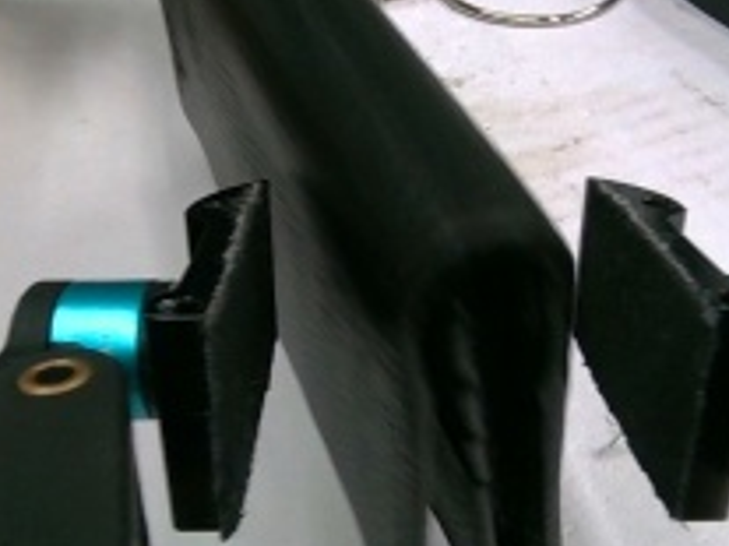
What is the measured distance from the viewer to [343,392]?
5.29 inches

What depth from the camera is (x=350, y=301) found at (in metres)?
0.105

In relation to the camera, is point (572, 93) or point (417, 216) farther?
point (572, 93)

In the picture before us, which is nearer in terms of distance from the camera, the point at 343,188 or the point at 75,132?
the point at 343,188

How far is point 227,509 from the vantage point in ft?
0.280

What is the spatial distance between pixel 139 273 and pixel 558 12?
212 mm

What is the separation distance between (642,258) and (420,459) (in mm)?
36

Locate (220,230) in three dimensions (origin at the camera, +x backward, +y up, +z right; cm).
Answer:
(-9.4, 0.5, -1.8)

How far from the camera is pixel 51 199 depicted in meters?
0.255

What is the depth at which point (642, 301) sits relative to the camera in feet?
0.295

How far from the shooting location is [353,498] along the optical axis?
6.16 inches

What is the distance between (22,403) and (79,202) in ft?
0.652

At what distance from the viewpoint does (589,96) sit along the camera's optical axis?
0.280m

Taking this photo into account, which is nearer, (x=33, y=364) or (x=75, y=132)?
(x=33, y=364)

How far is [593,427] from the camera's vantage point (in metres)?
0.178

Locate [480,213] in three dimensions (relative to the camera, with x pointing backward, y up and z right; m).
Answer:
(-0.084, 0.006, 0.013)

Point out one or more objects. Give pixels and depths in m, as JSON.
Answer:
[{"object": "wallet", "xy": [357, 181], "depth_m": 0.095}]
